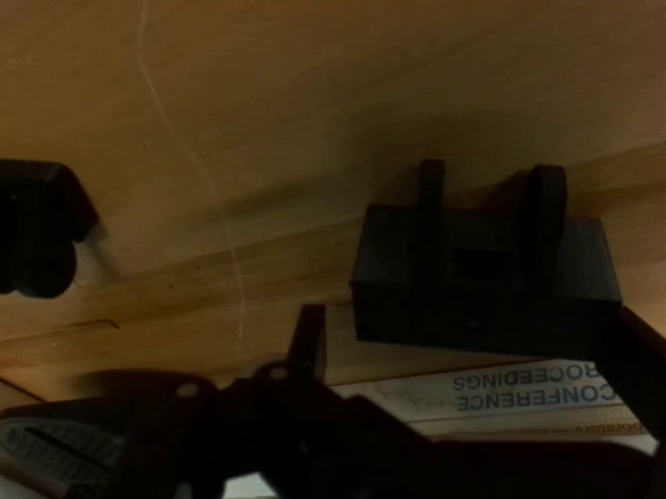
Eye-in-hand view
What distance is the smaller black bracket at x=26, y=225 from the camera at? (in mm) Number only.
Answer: 181
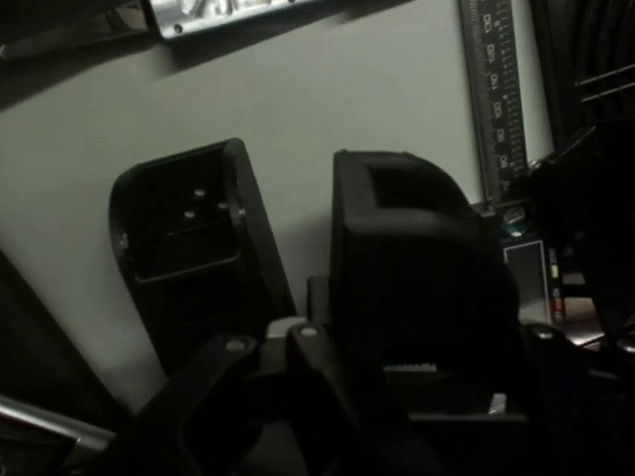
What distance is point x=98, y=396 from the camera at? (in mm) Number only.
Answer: 209
